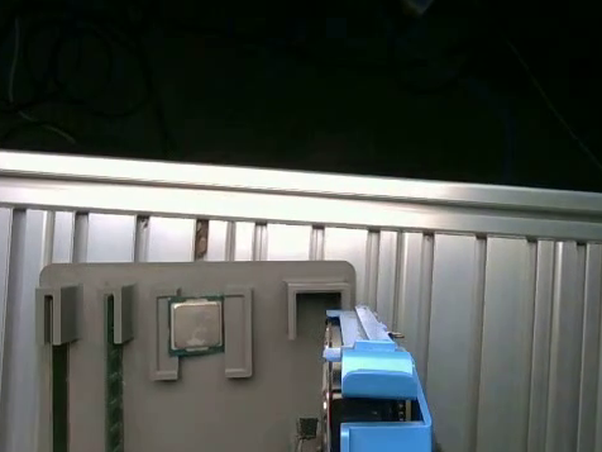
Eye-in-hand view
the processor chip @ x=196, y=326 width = 0.03m.
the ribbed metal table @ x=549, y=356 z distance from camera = 0.37m.
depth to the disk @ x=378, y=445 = 0.11m.
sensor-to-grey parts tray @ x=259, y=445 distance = 0.34m.
